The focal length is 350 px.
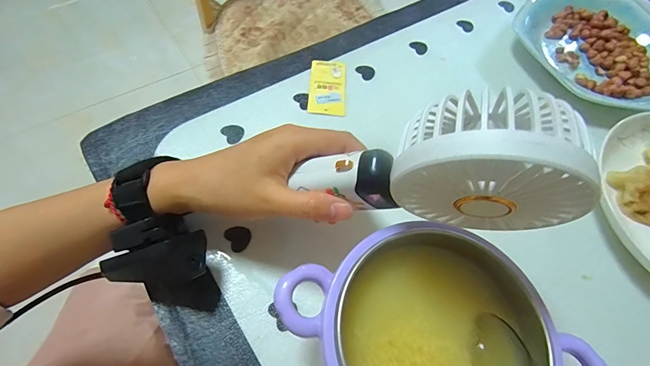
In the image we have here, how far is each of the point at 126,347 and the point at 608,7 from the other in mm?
753

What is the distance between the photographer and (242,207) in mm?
229

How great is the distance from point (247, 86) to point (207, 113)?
51mm

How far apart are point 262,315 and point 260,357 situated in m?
0.028

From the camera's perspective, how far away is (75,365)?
1.382 feet

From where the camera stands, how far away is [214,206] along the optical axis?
232 mm

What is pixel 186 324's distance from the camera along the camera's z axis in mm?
252

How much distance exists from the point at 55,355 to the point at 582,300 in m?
0.598

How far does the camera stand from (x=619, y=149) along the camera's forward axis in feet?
1.161

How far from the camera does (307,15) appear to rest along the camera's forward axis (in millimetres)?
917

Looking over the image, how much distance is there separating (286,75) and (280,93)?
2.6 cm

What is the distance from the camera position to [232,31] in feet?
2.817

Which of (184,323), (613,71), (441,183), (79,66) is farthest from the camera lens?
(79,66)

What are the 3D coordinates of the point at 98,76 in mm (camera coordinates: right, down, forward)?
(-1139, -533, 1782)

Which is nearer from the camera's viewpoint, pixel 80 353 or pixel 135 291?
pixel 80 353

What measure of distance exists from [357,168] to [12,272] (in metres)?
0.254

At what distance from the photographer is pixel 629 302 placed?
33.5 cm

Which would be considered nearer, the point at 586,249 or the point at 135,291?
the point at 586,249

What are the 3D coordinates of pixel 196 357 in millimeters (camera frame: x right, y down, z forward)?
(-88, 119, 243)

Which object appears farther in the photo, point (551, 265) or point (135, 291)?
point (135, 291)

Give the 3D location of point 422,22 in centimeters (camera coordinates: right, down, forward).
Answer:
(12.1, -19.8, 43.7)

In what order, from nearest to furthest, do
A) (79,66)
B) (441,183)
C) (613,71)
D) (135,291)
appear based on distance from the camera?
(441,183), (613,71), (135,291), (79,66)

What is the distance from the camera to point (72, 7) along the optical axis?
1642 millimetres
